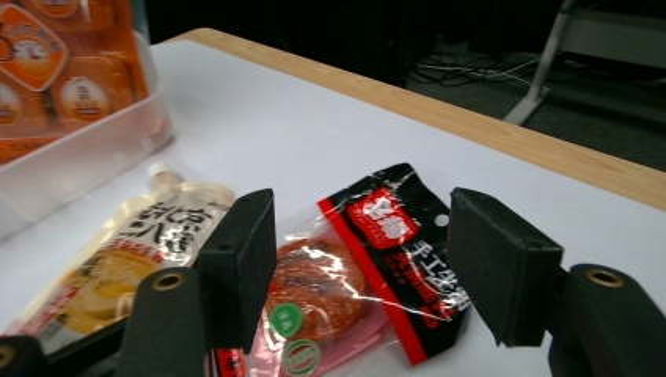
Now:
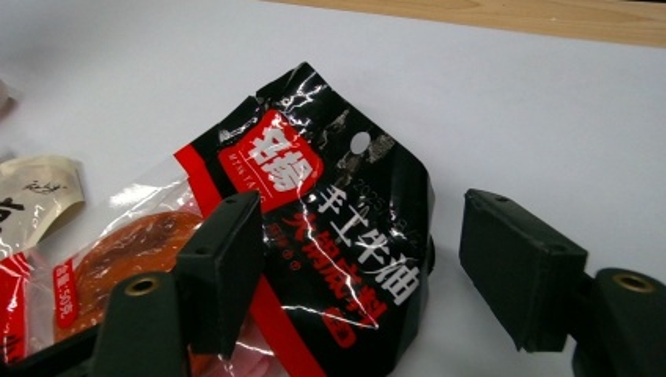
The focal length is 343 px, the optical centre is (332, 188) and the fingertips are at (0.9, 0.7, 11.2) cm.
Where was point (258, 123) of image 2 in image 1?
[372, 193]
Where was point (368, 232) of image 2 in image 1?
[444, 270]
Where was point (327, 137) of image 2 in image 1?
[419, 212]
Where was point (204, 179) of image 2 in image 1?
[339, 222]
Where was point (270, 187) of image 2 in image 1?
[384, 235]
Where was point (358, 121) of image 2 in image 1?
[440, 207]
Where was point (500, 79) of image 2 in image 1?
[519, 193]
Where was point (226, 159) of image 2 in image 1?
[352, 212]
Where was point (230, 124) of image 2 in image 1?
[354, 190]
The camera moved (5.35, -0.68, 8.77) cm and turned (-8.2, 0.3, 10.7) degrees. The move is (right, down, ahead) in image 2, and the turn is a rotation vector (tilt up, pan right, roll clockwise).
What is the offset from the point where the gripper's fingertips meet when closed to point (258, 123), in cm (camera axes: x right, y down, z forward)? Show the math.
Match in image 1: (372, 193)
Lens distortion: small
Corrected for the turn = (372, 193) rotated by (8.2, -0.3, -10.7) degrees = (366, 137)
Parallax in x = 366 − 258 = 108 px
Pixels from centre = 366 − 332 = 34 px
Depth = (focal length × move right − pixels from centre × move ahead) / parallax = (343 × 5.35 − 34 × 8.77) / 108 = (1835.05 − 298.18) / 108 = 1536.87 / 108 = 14.2 cm
Right of the camera = (x − centre x) × depth / focal length = (258 − 332) × 14.2 / 343 = -3.1 cm
Down from the camera = (y − centre y) × depth / focal length = (123 − 188) × 14.2 / 343 = -2.7 cm
From the fingertips = (right, down, depth) − fingertips = (-3.1, -2.7, 14.2) − (0.9, 0.7, 11.2) = (-4.0, -3.4, 3.0) cm
Between the fingers? no
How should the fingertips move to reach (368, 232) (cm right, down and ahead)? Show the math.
Match in image 1: (444, 270)
Lens distortion: small
Corrected for the turn = (444, 270) rotated by (8.2, -0.3, -10.7) degrees = (448, 198)
Parallax in x = 448 − 368 = 80 px
Pixels from centre = 448 − 332 = 116 px
Depth = (focal length × move right − pixels from centre × move ahead) / parallax = (343 × 5.35 − 116 × 8.77) / 80 = (1835.05 − 1017.32) / 80 = 817.73 / 80 = 10.2 cm
Right of the camera = (x − centre x) × depth / focal length = (368 − 332) × 10.2 / 343 = 1.1 cm
Down from the camera = (y − centre y) × depth / focal length = (232 − 188) × 10.2 / 343 = 1.3 cm
From the fingertips = (right, down, depth) − fingertips = (1.1, 1.3, 10.2) − (0.9, 0.7, 11.2) = (0.2, 0.6, -1.0) cm
Between the fingers? yes
